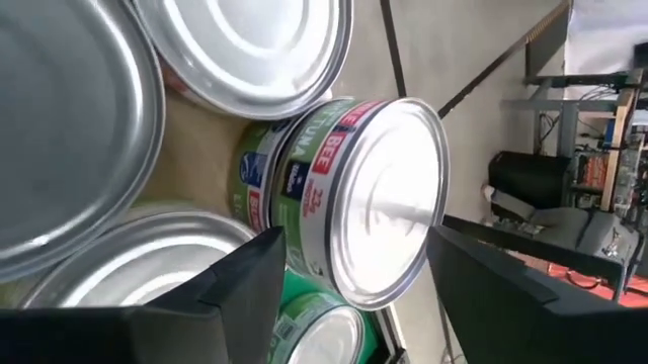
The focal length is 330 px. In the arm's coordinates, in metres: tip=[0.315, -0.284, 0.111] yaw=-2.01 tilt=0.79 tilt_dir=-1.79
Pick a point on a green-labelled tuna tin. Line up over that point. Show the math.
Green-labelled tuna tin: at (353, 202)
Going straight down, the gripper lands at: (350, 234)
Error right in the image ≈ 0.000 m
Error up in the image ≈ 0.011 m
Image right, in the arm's axes = (cos(yaw), sin(yaw)) = (cos(-2.01), sin(-2.01)) = (-0.425, -0.905)
Image up, in the arm's axes = (-sin(yaw), cos(yaw)) = (0.905, -0.425)
Move = error right × image right + error up × image up = 0.000 × (-0.425, -0.905) + 0.011 × (0.905, -0.425) = (0.010, -0.005) m
New position = tip + move = (0.315, -0.284) + (0.010, -0.005) = (0.325, -0.289) m
Distance to move = √(0.010² + (-0.005)²) = 0.011 m
Lined up before the move (within 0.02 m)? 0.011 < 0.02, so yes
